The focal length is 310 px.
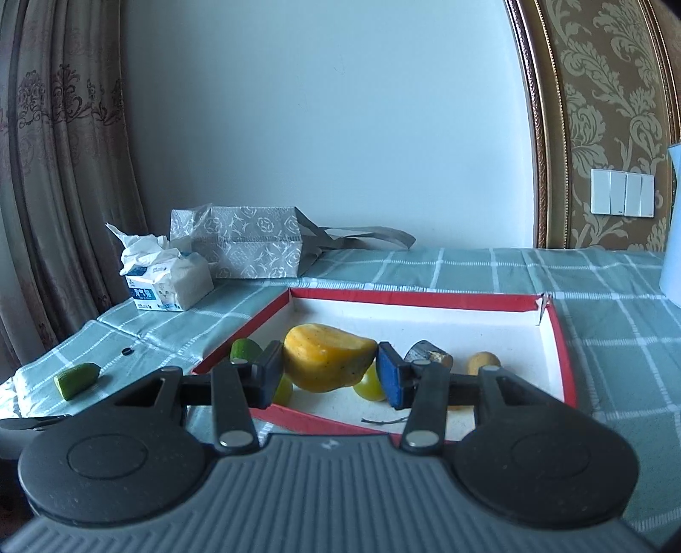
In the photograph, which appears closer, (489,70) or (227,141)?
(489,70)

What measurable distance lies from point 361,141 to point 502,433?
728mm

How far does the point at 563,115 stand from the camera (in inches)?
16.51

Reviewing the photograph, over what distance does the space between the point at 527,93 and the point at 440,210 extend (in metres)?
0.336

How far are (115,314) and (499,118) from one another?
868mm

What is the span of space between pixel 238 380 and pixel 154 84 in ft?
3.900

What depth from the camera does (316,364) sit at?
125 mm

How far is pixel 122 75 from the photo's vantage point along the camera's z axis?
0.880 meters

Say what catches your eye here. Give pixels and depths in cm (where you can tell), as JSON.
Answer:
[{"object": "red box", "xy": [558, 340], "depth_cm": 22.2}, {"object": "yellow mango-like fruit", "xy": [327, 357], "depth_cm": 12.5}, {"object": "light switch plate", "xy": [622, 194]}]

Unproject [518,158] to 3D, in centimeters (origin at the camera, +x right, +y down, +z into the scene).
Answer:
(40.7, -24.1, 56.4)

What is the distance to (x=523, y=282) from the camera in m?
0.388

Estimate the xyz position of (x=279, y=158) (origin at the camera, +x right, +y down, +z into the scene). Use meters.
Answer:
(-0.130, -0.298, 0.798)

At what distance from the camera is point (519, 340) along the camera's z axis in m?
0.275

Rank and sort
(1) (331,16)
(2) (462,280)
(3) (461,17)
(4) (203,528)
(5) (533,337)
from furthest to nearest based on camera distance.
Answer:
(1) (331,16), (3) (461,17), (2) (462,280), (5) (533,337), (4) (203,528)

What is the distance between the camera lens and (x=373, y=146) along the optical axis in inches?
27.20

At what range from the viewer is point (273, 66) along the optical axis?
0.698 metres

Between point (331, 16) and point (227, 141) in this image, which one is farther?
point (227, 141)

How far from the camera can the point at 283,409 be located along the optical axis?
0.213 metres
